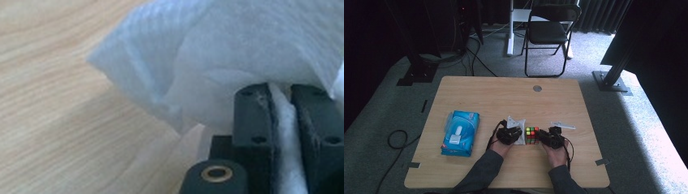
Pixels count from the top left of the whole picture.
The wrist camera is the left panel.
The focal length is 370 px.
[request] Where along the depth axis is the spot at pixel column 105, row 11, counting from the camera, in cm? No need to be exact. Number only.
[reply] 19
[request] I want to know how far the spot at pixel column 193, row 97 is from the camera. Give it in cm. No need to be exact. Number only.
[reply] 10
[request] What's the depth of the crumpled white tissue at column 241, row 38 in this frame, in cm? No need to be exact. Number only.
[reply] 8
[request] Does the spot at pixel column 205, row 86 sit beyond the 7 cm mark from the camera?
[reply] yes
